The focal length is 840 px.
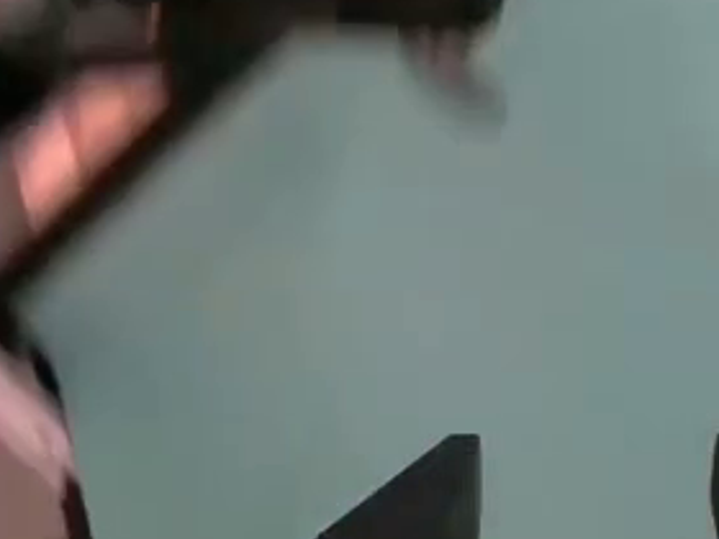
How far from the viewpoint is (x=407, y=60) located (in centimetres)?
45.7

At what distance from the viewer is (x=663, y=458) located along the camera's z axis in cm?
27.5

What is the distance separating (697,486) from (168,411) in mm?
281

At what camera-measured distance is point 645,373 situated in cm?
29.3

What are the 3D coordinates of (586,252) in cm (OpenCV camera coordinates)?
(9.3, -0.7, 33.3)

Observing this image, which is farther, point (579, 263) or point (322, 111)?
point (322, 111)

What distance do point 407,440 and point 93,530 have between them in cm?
18.9

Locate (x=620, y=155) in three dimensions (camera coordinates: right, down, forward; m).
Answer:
(0.110, -0.049, 0.343)

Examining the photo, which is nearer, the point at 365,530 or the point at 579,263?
the point at 365,530

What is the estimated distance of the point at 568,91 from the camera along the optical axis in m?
0.378

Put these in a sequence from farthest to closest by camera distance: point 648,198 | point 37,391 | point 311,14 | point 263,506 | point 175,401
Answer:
point 37,391 > point 175,401 > point 263,506 > point 648,198 > point 311,14

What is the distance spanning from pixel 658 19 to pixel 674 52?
0.022m

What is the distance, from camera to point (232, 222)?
48.9 centimetres

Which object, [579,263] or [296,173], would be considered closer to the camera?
[579,263]

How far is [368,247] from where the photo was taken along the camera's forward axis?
41.3 cm

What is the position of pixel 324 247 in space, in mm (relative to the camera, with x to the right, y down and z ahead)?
(-15, -10, 433)

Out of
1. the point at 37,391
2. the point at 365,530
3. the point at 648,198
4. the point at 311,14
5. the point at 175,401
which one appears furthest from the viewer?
the point at 37,391

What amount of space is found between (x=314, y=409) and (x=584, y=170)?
0.161 m

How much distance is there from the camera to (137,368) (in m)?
0.483

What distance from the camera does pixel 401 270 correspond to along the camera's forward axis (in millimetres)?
393

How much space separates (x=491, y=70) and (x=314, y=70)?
127 mm

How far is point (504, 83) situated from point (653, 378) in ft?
0.578

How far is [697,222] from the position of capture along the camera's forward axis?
0.307m
